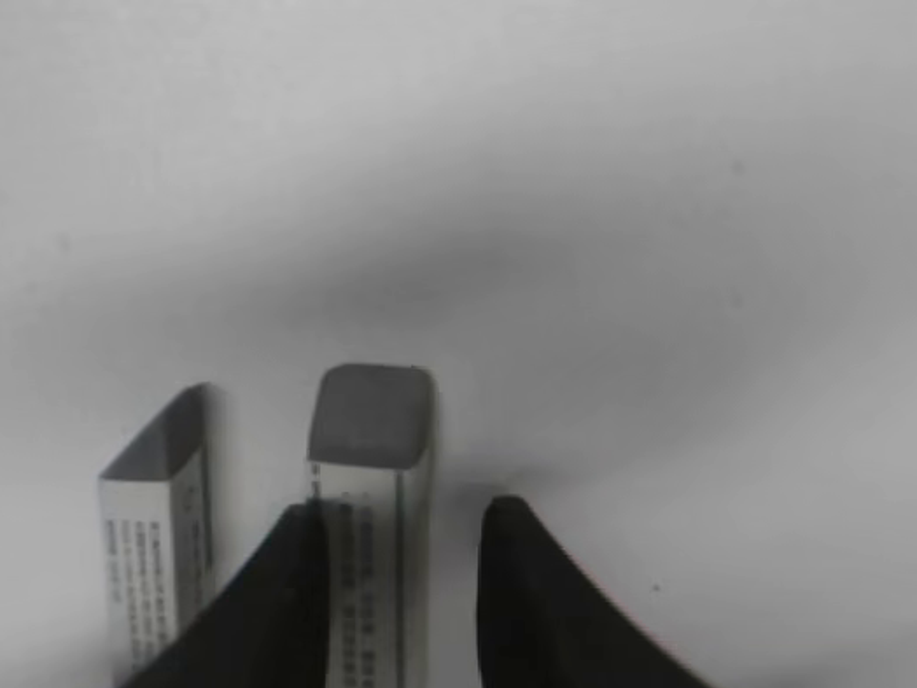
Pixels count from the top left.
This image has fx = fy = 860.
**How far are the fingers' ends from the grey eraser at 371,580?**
It measures 0.2 inches.

